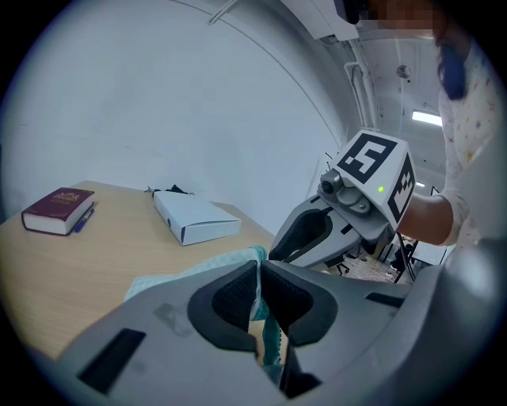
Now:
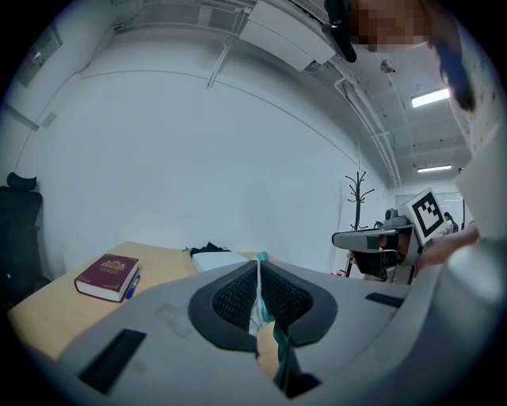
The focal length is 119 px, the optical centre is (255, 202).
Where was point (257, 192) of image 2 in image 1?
[234, 140]
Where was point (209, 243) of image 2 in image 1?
[174, 186]
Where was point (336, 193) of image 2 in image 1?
[312, 165]
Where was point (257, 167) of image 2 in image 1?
[239, 115]
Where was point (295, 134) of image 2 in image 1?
[288, 94]
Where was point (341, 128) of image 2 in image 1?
[336, 108]
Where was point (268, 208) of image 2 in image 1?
[242, 160]
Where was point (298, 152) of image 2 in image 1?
[286, 113]
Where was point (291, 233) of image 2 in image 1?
[261, 191]
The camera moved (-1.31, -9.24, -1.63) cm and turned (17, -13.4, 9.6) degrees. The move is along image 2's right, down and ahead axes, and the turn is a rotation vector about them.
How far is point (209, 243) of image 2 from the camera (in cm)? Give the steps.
Same point in image 1: (174, 186)
Lens distortion: too large to triangulate
Depth by eye ≈ 74.1 cm
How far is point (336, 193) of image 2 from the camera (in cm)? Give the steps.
Same point in image 1: (312, 165)
Lens distortion: too large to triangulate
Depth by eye ≈ 134.2 cm
